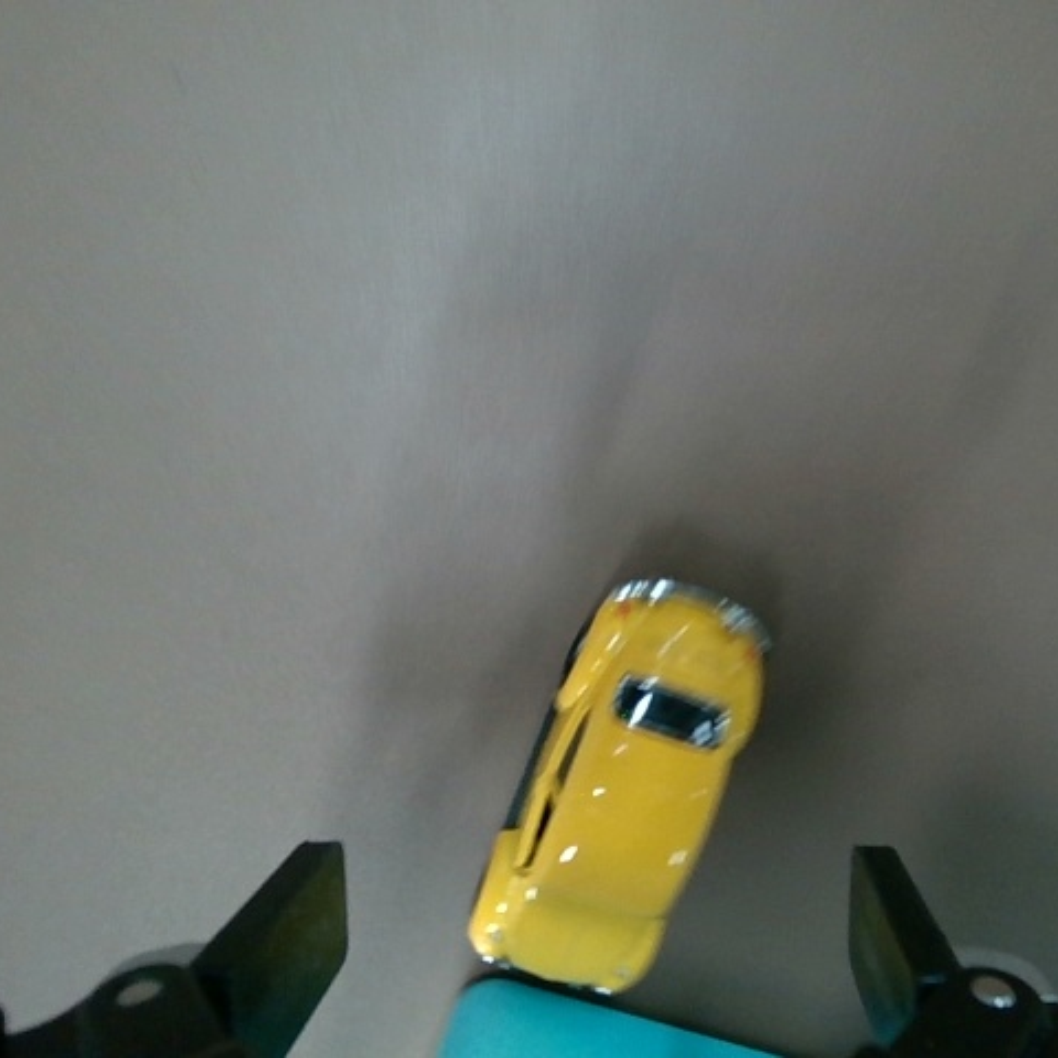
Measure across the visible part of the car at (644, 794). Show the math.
True span ~ 4.3 cm
Edges: (535, 751), (713, 822)
Span in the image = sqrt((713 - 535)**2 + (822 - 751)**2) = 192 px
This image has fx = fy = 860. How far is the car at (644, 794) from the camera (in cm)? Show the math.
Depth = focal length * true span / span in the image = 860 * 4.3 / 192 = 19.3 cm
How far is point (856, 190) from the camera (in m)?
0.20
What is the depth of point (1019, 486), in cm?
21.8
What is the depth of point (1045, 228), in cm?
20.5
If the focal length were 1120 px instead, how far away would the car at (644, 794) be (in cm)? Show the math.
Depth = focal length * true span / span in the image = 1120 * 4.3 / 192 = 25.1 cm
